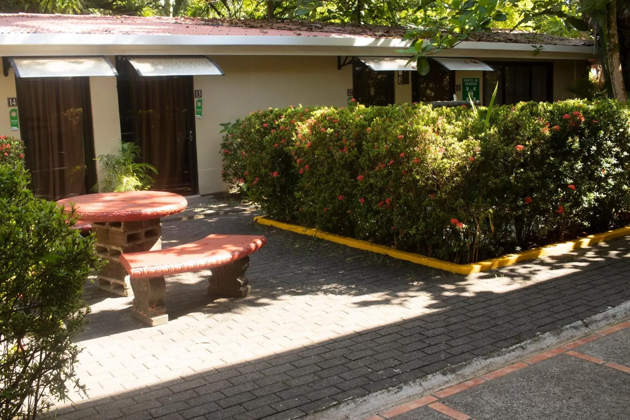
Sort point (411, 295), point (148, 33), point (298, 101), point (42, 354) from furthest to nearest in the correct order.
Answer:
1. point (298, 101)
2. point (148, 33)
3. point (411, 295)
4. point (42, 354)

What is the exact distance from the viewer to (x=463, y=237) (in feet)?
23.8

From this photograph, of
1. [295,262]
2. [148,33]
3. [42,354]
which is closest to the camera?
[42,354]

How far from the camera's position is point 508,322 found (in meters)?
5.61

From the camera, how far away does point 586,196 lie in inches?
311

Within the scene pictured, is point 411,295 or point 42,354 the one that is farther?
point 411,295

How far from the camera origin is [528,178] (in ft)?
24.2

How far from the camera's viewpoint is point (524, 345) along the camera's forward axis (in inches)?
200

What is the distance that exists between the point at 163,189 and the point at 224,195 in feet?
4.06

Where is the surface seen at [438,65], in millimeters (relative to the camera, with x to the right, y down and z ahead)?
(3153, -3690, 16234)

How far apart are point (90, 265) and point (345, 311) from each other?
296cm

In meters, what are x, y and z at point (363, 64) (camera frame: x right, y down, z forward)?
(1.19, -3.53, 15.41)

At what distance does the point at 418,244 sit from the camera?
7.70 metres

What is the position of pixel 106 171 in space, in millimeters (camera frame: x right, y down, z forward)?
(-3897, -724, 11875)

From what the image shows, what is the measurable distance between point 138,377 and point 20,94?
26.6ft

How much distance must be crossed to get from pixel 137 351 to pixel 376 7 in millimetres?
22087

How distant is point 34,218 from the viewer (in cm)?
335

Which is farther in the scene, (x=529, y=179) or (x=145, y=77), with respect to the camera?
(x=145, y=77)

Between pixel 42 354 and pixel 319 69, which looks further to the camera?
pixel 319 69

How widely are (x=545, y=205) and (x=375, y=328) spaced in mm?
3268

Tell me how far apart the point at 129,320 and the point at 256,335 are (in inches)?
51.3

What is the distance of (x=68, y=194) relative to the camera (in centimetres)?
1166

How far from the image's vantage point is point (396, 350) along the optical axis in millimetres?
5039
